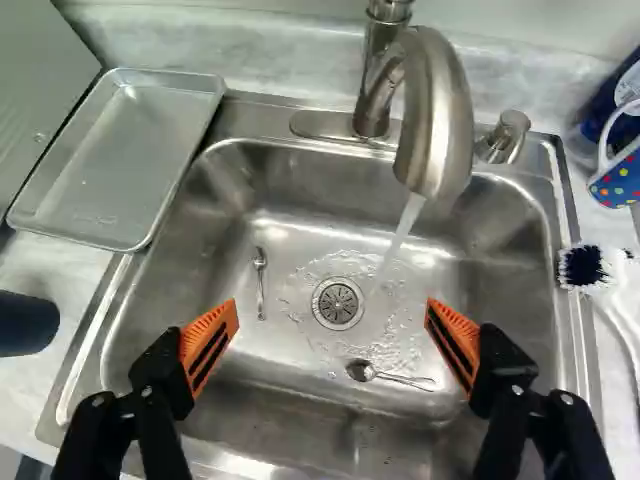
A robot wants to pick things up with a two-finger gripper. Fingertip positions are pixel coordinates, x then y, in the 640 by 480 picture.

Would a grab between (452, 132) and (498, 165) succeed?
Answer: No

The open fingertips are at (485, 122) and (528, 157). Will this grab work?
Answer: Yes

